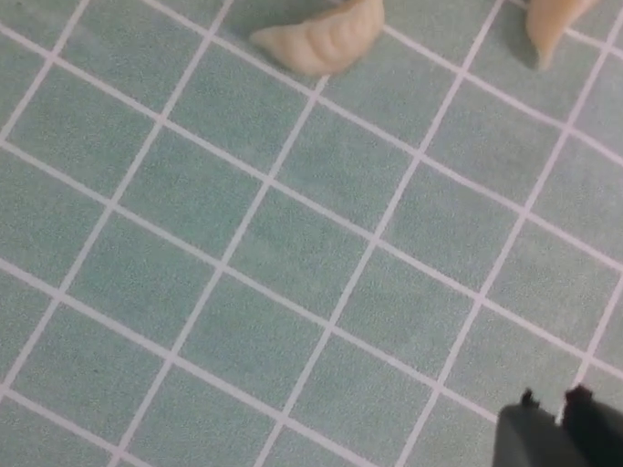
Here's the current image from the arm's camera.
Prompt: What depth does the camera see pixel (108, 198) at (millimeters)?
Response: 321 millimeters.

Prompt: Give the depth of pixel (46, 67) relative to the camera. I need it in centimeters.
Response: 32.5 centimeters.

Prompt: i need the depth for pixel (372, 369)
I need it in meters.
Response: 0.330 meters.

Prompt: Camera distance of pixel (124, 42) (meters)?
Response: 0.333 meters.

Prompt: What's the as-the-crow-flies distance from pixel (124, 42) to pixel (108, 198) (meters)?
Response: 0.065 meters.

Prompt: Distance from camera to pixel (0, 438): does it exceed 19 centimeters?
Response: Yes.

